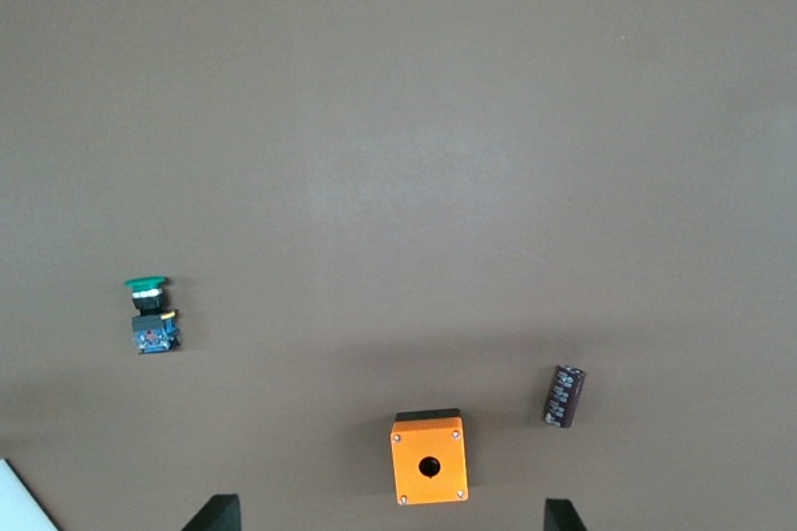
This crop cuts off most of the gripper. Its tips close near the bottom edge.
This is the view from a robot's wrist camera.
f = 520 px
To bring the tool in line with the orange box near (428,459), nudge it right.
The picture puts the orange box near (428,459) at a depth of 53 centimetres.
